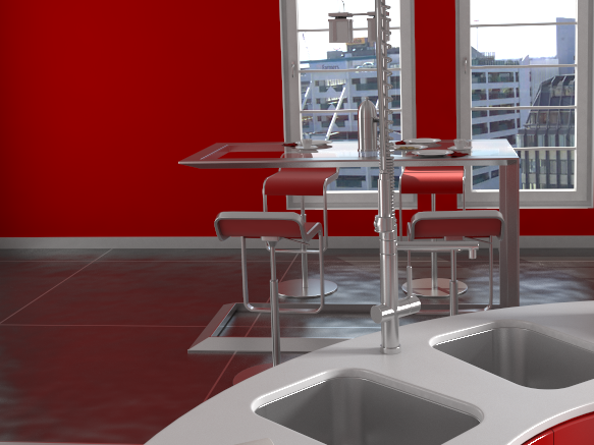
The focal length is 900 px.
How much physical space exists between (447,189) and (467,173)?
1432 millimetres

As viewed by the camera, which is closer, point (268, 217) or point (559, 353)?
point (559, 353)

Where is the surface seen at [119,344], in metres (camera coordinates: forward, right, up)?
(4.96, -0.95, -0.65)

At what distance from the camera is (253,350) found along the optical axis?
187 inches

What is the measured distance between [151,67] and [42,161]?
116 cm

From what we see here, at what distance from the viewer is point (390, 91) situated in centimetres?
678

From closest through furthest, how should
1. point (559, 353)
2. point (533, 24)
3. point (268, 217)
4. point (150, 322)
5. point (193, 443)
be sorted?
point (193, 443)
point (559, 353)
point (268, 217)
point (150, 322)
point (533, 24)

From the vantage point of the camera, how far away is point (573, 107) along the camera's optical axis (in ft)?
21.6

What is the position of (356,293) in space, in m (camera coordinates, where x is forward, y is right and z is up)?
(5.72, 0.37, -0.45)

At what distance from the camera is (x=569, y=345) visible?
2167mm

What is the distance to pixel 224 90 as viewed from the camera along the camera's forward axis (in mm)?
6846

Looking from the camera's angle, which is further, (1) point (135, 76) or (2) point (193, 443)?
(1) point (135, 76)

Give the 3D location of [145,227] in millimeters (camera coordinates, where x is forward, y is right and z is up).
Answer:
(7165, -1185, -35)

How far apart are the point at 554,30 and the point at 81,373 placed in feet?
13.6

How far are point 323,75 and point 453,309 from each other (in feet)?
10.3

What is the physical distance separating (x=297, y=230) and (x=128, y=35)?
11.4 ft

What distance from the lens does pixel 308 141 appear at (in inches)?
192

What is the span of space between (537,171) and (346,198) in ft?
4.80

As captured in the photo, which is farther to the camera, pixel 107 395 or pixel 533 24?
pixel 533 24

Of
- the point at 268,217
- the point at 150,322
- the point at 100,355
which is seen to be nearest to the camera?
the point at 268,217

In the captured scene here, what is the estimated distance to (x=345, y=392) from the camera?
203 centimetres

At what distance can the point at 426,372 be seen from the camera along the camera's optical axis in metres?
1.98

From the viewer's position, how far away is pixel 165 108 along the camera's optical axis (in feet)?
22.8
